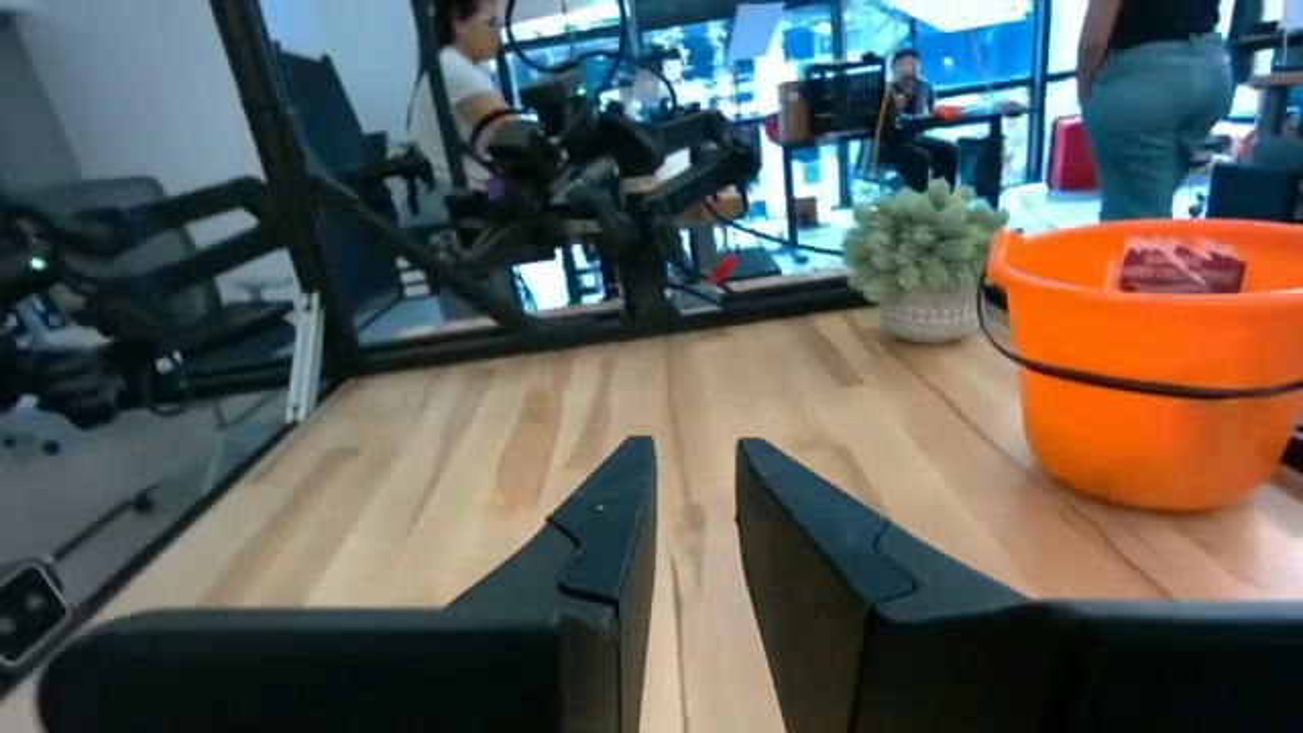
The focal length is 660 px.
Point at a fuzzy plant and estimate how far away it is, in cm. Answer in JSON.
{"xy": [921, 235], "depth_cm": 57.1}
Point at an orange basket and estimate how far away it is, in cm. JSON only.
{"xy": [1161, 383], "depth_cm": 30.8}
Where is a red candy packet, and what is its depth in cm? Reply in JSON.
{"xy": [1169, 265], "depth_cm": 40.6}
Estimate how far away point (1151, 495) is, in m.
0.346
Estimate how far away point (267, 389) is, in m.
0.782
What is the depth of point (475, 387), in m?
0.694
